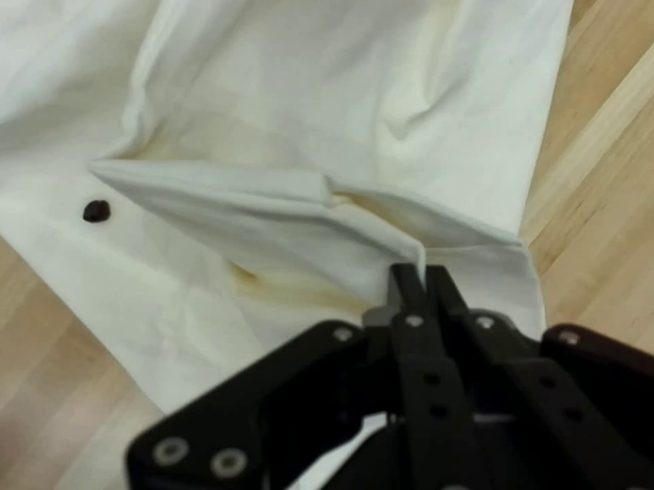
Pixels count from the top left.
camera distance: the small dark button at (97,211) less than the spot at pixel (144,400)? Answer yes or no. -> Yes.
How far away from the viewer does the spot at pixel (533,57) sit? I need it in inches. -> 11.1
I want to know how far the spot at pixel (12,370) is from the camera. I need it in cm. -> 28.3
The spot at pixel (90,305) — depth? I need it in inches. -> 11.0
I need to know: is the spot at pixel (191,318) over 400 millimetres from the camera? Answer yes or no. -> No.
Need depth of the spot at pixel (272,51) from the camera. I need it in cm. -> 26.5
